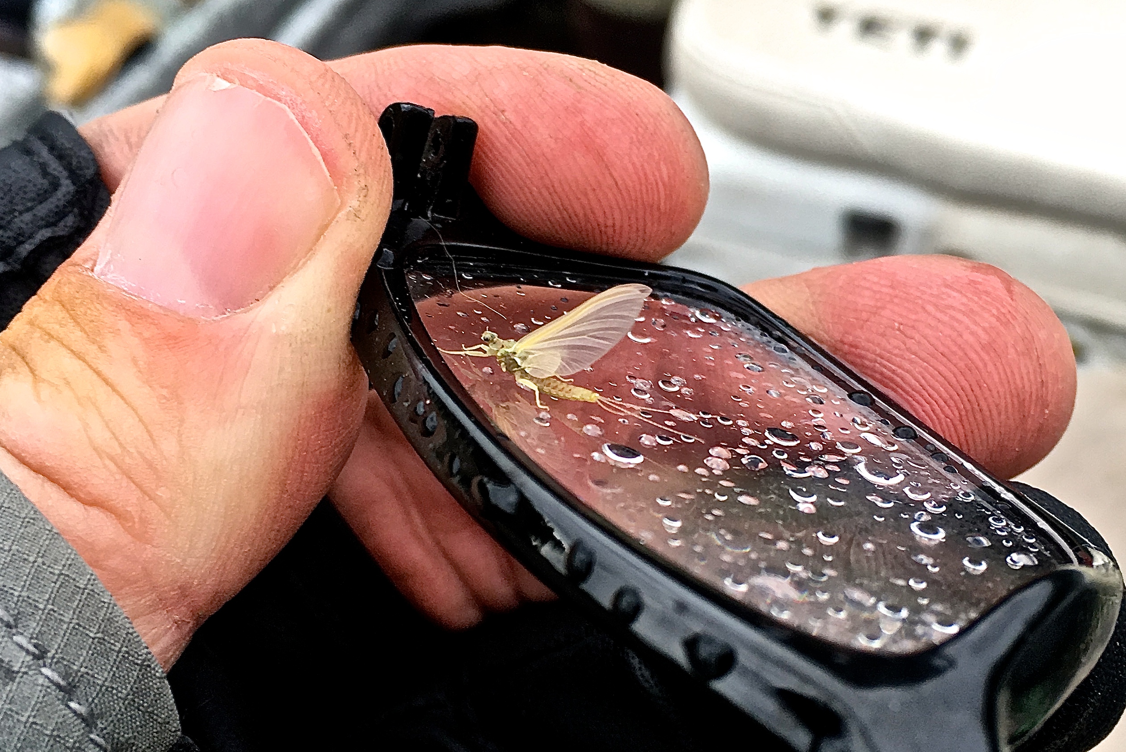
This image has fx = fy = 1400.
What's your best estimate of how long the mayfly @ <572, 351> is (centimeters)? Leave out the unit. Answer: 1.8
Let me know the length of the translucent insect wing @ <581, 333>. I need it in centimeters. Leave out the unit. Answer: 1.1
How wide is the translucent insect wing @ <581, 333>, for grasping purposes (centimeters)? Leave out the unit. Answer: 0.4
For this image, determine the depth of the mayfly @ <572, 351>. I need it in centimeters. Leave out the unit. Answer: 9.8
